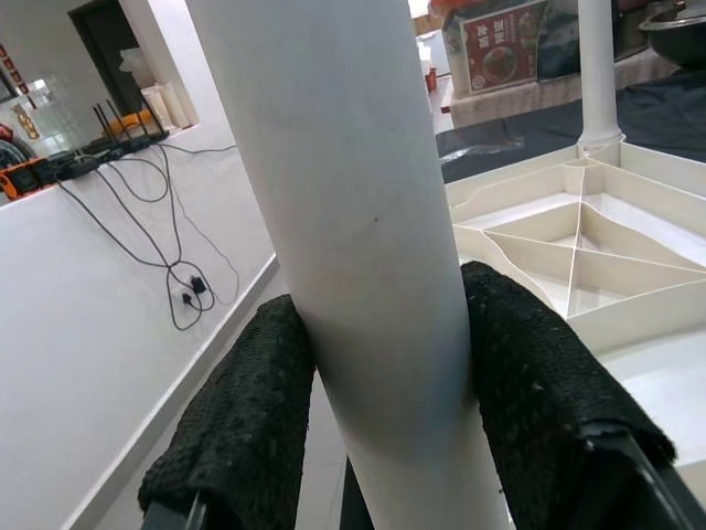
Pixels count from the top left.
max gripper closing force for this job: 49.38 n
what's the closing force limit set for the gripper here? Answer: the gripper's closing force is limited to 49.38 n.
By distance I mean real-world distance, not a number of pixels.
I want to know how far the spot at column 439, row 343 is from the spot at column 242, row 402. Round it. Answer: 0.03 meters
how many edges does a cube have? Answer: a cube has 12 edges.
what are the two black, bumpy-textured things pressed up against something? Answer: gripper fingers
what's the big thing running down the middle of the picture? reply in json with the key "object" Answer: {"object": "white cylindrical leg"}
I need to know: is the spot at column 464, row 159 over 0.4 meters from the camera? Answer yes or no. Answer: yes
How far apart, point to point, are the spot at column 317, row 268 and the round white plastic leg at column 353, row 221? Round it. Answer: 0.01 meters
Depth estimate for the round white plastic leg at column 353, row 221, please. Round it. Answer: 0.07 meters
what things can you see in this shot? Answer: there's a thick white leg between two black gripper fingers, a thinner white leg on a ribbed white panel, some black cables, a router with antennas, a low white wall and a dark bowl.
